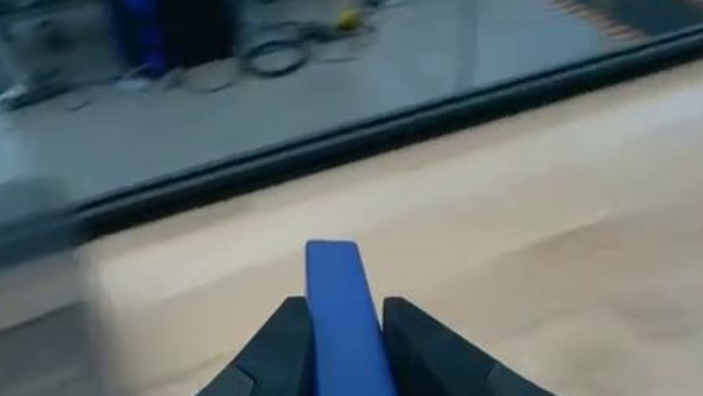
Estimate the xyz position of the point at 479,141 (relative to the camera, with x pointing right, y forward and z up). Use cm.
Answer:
(8.8, 38.4, 3.9)

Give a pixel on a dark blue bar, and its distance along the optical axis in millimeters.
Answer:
(350, 363), 88 millimeters

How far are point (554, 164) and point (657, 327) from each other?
0.130m

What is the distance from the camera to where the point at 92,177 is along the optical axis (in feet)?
5.648

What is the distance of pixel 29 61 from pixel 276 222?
2.625 m

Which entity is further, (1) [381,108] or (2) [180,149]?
(1) [381,108]

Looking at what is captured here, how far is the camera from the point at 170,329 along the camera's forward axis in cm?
26.2

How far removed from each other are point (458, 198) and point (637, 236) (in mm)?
100

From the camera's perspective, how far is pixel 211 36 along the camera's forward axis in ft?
7.455

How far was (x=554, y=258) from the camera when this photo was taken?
0.299m

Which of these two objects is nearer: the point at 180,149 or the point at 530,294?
the point at 530,294

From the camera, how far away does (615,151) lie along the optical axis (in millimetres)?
372

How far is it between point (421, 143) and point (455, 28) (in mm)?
2278

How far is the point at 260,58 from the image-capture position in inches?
91.77

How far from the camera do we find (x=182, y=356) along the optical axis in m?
0.250

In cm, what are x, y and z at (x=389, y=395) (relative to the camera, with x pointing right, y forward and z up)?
(0.6, 8.1, -3.1)

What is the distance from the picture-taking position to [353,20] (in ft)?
8.501
